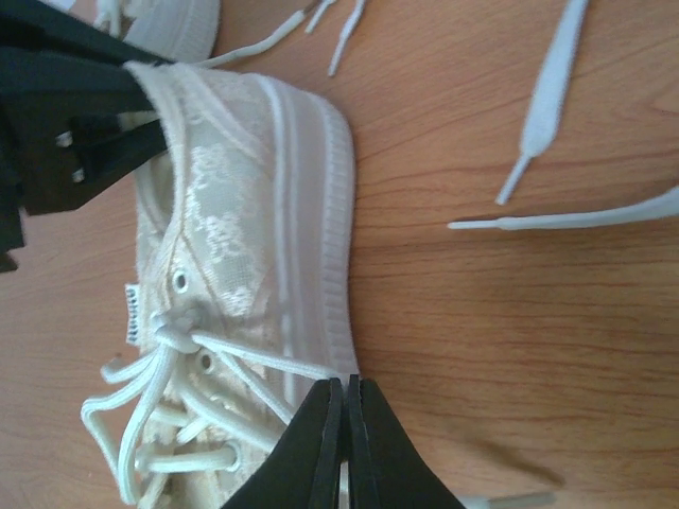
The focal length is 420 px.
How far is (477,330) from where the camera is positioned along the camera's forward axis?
0.142 meters

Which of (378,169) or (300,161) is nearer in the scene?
(300,161)

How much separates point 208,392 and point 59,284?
13.04 inches

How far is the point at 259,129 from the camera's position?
0.494ft

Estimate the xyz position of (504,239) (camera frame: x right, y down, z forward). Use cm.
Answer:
(5.6, -0.5, 14.3)

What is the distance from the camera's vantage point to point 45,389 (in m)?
0.349

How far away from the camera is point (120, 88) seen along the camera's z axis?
146 millimetres

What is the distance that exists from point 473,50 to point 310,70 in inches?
3.70

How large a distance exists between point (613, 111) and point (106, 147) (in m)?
0.186

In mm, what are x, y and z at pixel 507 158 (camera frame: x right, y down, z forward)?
(60, -34, 148)

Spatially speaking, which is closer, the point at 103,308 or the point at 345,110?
the point at 345,110

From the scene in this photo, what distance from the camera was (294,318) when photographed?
13.7 centimetres

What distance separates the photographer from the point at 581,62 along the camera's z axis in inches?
5.47

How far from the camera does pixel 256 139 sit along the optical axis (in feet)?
0.485

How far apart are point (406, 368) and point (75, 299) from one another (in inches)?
12.51

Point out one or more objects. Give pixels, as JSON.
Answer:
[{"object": "thin white lace", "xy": [256, 360]}, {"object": "knot", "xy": [175, 334]}]

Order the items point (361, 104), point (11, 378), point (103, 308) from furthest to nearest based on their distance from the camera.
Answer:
point (11, 378)
point (103, 308)
point (361, 104)

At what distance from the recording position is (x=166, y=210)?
170mm
